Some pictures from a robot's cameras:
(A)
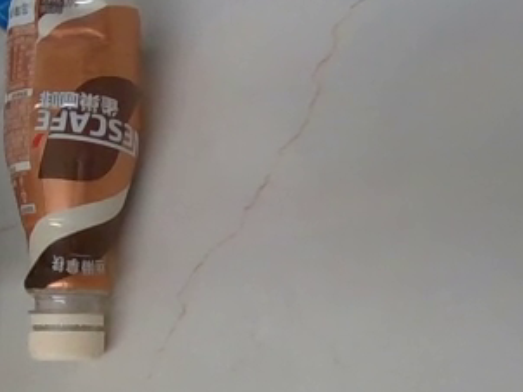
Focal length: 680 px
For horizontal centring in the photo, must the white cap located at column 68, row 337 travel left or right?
Right.
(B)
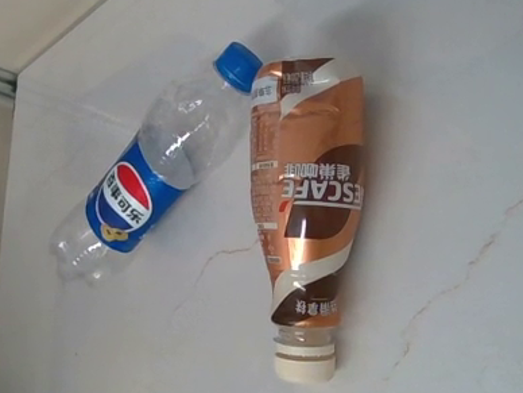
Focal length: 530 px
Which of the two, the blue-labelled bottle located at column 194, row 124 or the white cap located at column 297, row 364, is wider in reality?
The blue-labelled bottle.
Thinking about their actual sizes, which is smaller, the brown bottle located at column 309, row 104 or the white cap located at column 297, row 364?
The white cap.
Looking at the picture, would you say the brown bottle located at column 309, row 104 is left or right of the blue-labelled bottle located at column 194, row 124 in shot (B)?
Right.
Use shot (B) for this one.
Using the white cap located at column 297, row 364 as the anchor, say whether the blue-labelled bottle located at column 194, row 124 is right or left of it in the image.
Left.
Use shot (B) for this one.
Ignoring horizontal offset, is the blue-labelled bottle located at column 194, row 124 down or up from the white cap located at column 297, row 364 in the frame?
Up.
